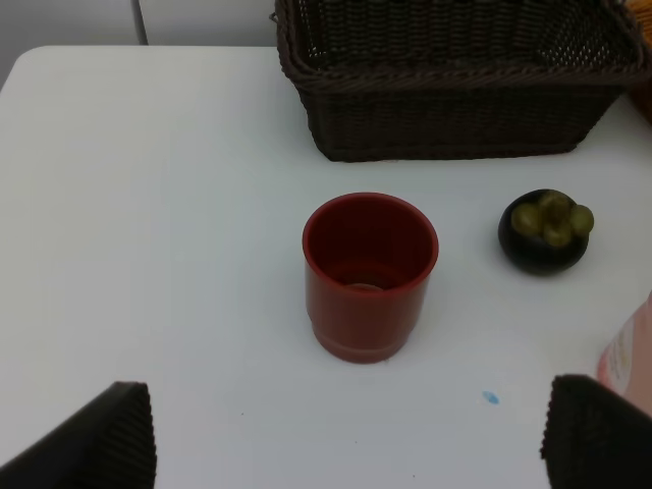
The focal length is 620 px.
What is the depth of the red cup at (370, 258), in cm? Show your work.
True span ≈ 11.0 cm
Edges: (367, 193), (377, 360)
Span in the image = √((377 - 367)² + (360 - 193)²) = 167 px
Distance from the camera = focal length · true span / span in the image = 620 · 11.0 / 167 = 40.8 cm
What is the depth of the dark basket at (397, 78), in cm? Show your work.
True span ≈ 25.7 cm
Edges: (291, 80), (640, 80)
Span in the image = 640 - 291 = 349 px
Distance from the camera = focal length · true span / span in the image = 620 · 25.7 / 349 = 45.7 cm
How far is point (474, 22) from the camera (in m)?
0.608
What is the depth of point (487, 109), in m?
0.490
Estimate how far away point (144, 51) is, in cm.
63.0
